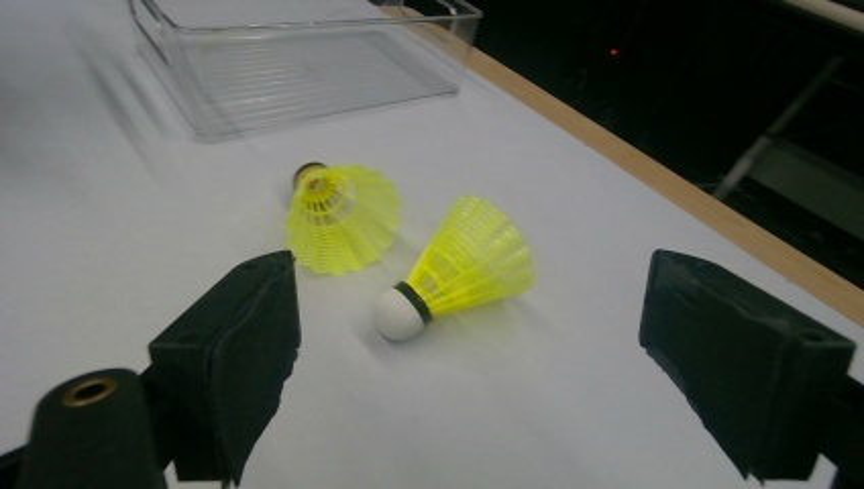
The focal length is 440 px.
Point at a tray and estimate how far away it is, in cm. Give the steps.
Position in the image: (380, 49)
Endpoints: (153, 69), (463, 69)
Apparent size = 463 - 153 = 310 px
True size: about 26.4 cm
Distance from the camera = focal length * true size / apparent size = 440 * 26.4 / 310 = 37.5 cm
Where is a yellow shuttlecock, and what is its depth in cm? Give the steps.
Position in the image: (343, 214)
Endpoints: (334, 274), (350, 165)
Apparent size = sqrt((350 - 334)^2 + (274 - 165)^2) = 110 px
True size: about 6.3 cm
Distance from the camera = focal length * true size / apparent size = 440 * 6.3 / 110 = 25.2 cm
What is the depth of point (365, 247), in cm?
26.5
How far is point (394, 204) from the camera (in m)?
0.252
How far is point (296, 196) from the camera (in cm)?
26.5
